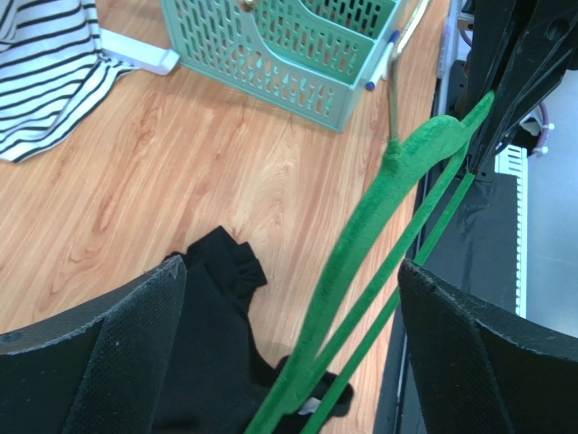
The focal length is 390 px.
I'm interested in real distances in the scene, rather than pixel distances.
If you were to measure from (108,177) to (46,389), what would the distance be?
18.43 inches

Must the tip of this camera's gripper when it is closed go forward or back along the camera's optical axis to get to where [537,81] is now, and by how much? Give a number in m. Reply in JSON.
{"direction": "forward", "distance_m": 0.067}

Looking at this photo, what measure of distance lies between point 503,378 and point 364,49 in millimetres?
494

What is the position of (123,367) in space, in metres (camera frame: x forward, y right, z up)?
(0.096, -0.041, -0.037)

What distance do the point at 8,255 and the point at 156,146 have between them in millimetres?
212

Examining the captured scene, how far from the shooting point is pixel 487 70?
0.664ft

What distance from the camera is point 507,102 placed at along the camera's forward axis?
0.663 feet

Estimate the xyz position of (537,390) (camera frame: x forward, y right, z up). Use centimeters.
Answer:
(6.4, 4.1, -2.9)

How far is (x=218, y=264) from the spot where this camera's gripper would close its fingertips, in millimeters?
288

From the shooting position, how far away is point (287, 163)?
51.2 centimetres

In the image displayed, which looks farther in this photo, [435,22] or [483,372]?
[435,22]

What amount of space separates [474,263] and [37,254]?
516mm

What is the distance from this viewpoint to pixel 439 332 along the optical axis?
107 mm

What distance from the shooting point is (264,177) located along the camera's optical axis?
0.50 metres

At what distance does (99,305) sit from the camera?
9.9 cm

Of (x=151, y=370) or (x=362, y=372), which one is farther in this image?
(x=362, y=372)

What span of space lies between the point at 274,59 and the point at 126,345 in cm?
42.9

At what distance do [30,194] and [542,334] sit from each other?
1.776 ft

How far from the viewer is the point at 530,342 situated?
0.07m

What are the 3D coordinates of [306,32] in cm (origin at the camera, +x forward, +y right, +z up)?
(51.9, 2.4, 24.5)

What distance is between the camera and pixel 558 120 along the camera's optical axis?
0.56 meters

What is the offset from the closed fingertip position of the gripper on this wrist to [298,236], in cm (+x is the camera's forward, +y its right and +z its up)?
(32.5, 1.1, -0.3)

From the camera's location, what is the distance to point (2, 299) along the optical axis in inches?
16.80

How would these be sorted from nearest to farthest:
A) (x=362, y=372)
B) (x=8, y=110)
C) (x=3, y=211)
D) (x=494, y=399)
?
(x=494, y=399), (x=362, y=372), (x=3, y=211), (x=8, y=110)

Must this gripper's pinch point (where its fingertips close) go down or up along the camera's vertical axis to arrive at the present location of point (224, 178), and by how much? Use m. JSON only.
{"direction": "up", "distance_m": 0.070}

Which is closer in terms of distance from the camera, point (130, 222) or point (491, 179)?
point (130, 222)

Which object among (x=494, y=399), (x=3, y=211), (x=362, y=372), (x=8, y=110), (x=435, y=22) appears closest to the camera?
(x=494, y=399)
